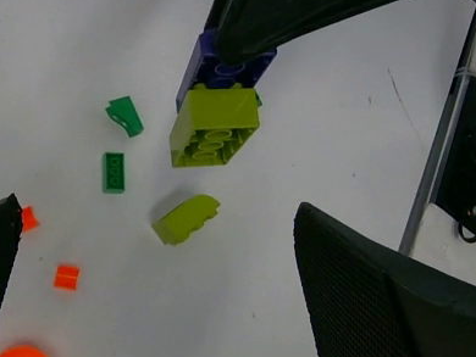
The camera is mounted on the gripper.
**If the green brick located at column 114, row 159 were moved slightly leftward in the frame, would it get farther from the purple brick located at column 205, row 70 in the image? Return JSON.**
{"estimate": "yes"}

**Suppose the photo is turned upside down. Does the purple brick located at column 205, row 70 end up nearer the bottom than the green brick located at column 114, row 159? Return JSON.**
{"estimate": "yes"}

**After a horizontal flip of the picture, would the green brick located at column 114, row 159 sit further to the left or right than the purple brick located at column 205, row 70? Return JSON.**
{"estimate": "right"}

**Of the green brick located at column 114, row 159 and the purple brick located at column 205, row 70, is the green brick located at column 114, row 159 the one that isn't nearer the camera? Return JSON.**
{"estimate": "yes"}

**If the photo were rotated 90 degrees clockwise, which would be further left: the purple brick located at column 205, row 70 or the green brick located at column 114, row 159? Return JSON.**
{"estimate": "the green brick"}

